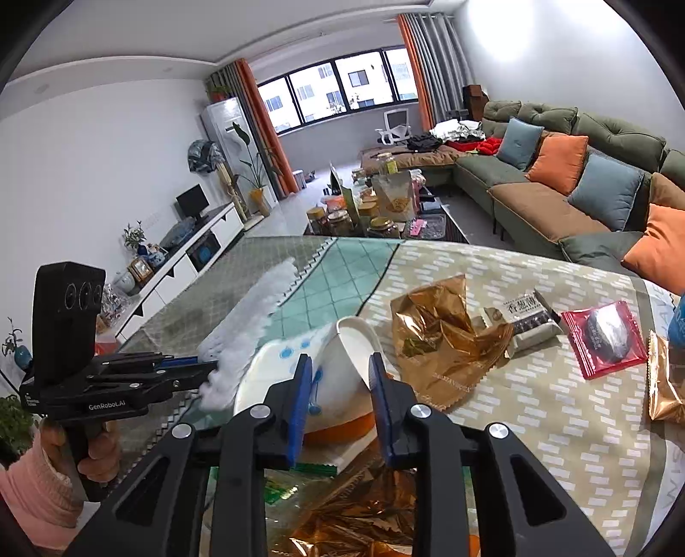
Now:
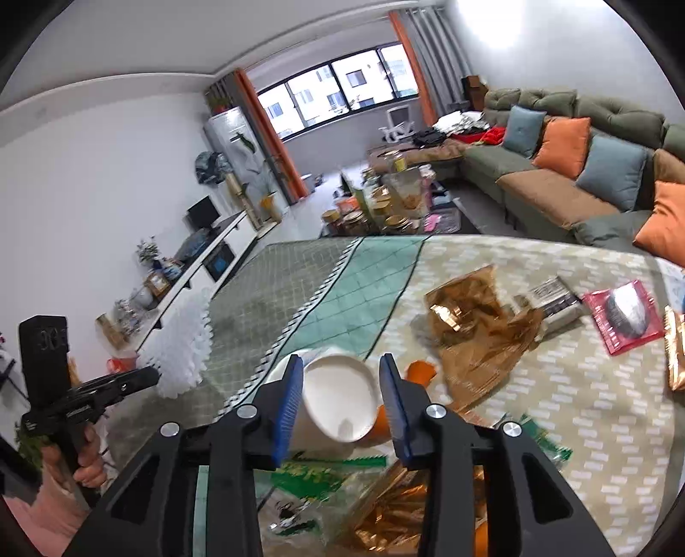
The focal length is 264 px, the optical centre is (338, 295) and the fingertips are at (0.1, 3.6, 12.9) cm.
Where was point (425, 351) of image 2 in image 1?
[386, 359]
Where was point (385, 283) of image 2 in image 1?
[354, 286]
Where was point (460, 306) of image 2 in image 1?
[425, 315]
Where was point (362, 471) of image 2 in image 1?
[309, 479]
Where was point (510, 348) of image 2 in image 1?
[476, 364]
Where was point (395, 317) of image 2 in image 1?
[360, 321]
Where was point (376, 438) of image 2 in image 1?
[328, 444]
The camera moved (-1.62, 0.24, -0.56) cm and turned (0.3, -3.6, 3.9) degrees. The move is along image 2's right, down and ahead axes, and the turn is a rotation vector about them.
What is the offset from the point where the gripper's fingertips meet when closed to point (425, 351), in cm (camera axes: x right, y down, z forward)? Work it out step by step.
Match in image 1: (386, 359)
Lens distortion: too large to triangulate
Depth by eye ≈ 18.9 cm
Right of the camera ≈ 6.6 cm
Down from the camera ≈ 4.3 cm
Offset = (right, down, depth) - fingertips = (6.6, 4.3, 18.9) - (0.1, 3.6, 12.9) = (6.5, 0.7, 6.0) cm
If I closed now, would that point be between the fingertips? no
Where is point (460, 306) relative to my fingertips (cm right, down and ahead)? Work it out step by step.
Match in image 1: (425, 315)
Lens distortion: too large to triangulate
Depth by eye ≈ 18.5 cm
Right of the camera ≈ 9.2 cm
Down from the camera ≈ 0.8 cm
Offset = (right, down, depth) - fingertips = (9.2, 0.8, 18.5) - (0.1, 3.6, 12.9) = (9.1, -2.8, 5.6) cm
If I closed now, would that point be between the fingertips? no
